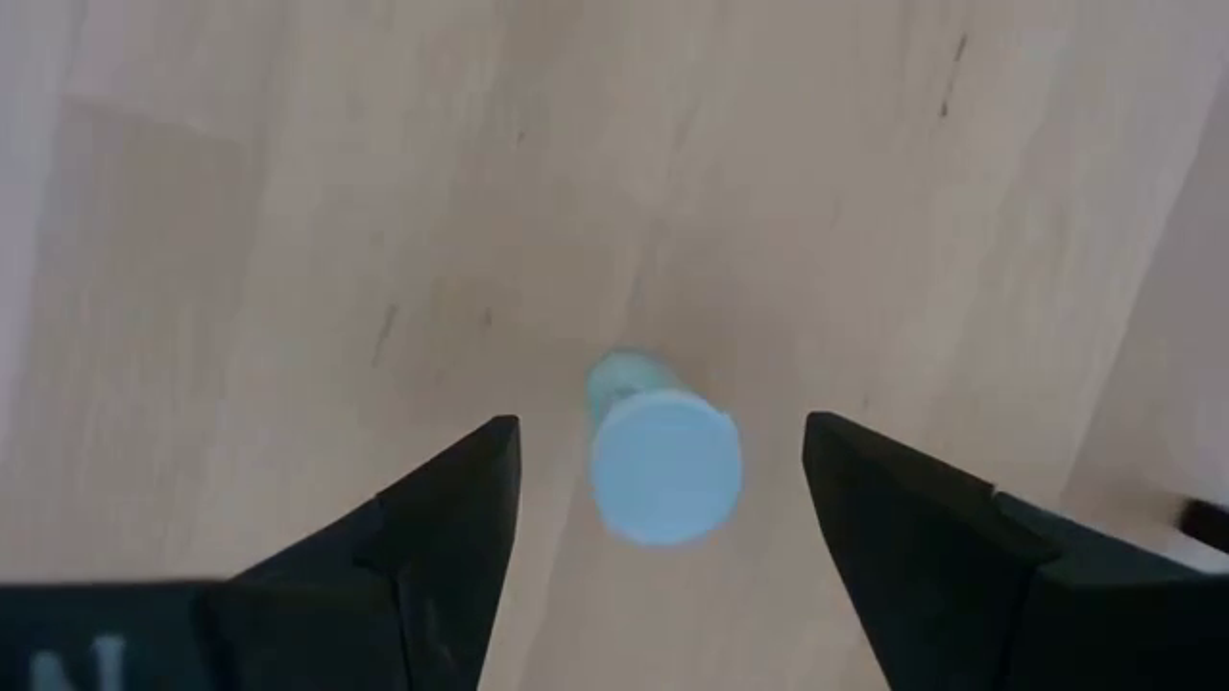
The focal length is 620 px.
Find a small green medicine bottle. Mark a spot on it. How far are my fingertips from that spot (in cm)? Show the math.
Where the fingertips would meet: pixel (677, 448), depth ≈ 10.9 cm
Small green medicine bottle: pixel (661, 461), depth ≈ 10.1 cm
Forward = object depth - fingertip depth = 10.1 - 10.9 = -0.8 cm
Right of the fingertips ≈ -0.3 cm
Down from the fingertips ≈ 0.1 cm
Total distance = √(forward² + right² + down²) = √((-0.8)² + (-0.3)² + 0.1²) = 0.9 cm
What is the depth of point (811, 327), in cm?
16.6
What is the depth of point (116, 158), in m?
0.15
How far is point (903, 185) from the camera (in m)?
0.16
